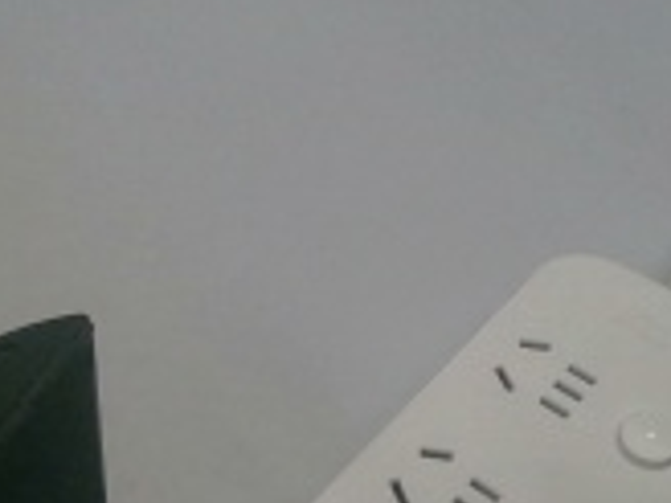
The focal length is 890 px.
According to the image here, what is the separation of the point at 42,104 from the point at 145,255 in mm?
99

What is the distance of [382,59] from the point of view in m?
0.371

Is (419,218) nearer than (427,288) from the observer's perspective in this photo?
No

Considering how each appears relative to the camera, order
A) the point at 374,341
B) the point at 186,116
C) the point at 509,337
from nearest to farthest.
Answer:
the point at 509,337 → the point at 374,341 → the point at 186,116

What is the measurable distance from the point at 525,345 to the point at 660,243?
0.305 ft

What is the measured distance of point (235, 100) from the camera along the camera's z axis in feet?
1.165

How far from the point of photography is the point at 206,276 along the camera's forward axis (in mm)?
290

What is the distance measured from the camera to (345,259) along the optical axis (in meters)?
0.295

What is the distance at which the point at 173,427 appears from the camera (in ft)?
0.821

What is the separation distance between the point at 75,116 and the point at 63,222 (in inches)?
2.35

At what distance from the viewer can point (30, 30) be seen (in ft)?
1.291

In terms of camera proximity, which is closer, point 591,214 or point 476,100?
point 591,214

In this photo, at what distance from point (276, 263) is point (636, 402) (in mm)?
125

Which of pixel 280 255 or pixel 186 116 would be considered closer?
pixel 280 255

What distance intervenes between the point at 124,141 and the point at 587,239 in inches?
6.80

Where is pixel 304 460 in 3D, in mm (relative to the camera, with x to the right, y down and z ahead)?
(-9, 58, 242)

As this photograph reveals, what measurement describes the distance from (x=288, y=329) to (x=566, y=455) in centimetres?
9.9

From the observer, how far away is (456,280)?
11.30 inches

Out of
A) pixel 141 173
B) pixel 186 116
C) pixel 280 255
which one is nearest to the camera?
pixel 280 255

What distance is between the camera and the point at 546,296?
0.240 meters

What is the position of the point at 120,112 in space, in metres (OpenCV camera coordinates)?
(-0.084, -0.054, 0.351)

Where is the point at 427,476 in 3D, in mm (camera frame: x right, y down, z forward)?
(21, 52, 204)

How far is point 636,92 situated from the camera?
1.158 ft
